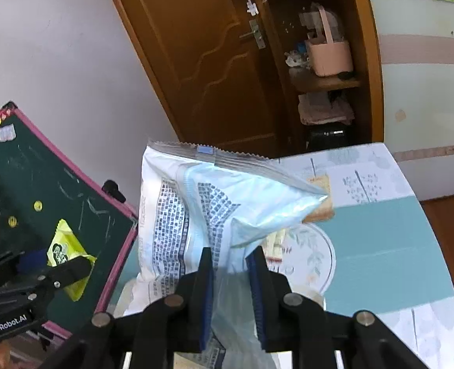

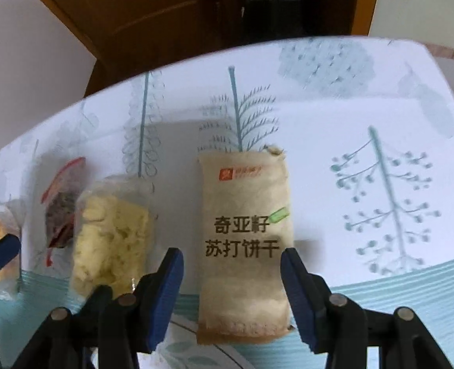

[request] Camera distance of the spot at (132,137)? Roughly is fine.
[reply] Roughly 20 cm from the viewpoint.
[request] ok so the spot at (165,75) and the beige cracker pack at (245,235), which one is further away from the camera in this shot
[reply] The spot at (165,75) is further away.
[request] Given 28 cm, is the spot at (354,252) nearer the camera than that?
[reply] yes
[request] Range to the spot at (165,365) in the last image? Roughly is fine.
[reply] The camera is 14 cm from the spot at (165,365) in the last image.
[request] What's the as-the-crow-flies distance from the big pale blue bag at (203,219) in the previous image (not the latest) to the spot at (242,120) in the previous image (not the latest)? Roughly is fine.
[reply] Straight line: 162 cm.
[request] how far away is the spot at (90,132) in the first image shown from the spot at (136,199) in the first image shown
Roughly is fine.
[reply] Somewhere around 47 cm.
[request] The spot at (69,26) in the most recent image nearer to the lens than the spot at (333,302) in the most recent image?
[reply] no
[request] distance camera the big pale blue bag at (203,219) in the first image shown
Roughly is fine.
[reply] I'd say 11 cm.
